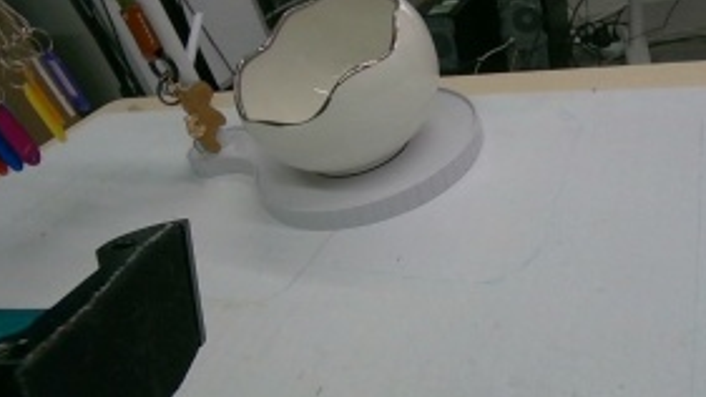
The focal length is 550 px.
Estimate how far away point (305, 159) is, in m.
0.332
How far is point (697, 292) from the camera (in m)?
0.233
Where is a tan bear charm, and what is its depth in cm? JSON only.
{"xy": [204, 119], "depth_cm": 43.0}
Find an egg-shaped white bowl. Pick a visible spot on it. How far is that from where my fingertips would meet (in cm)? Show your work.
Where the fingertips would meet: pixel (442, 249), depth ≈ 11.2 cm
Egg-shaped white bowl: pixel (312, 86), depth ≈ 40.2 cm
Forward = object depth - fingertip depth = 40.2 - 11.2 = 29.0 cm
Right of the fingertips ≈ -7.3 cm
Down from the fingertips ≈ -10.3 cm
Total distance = sqrt(forward^2 + right^2 + down^2) = sqrt(29.0^2 + (-7.3)^2 + (-10.3)^2) = 31.6 cm
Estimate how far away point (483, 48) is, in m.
1.756
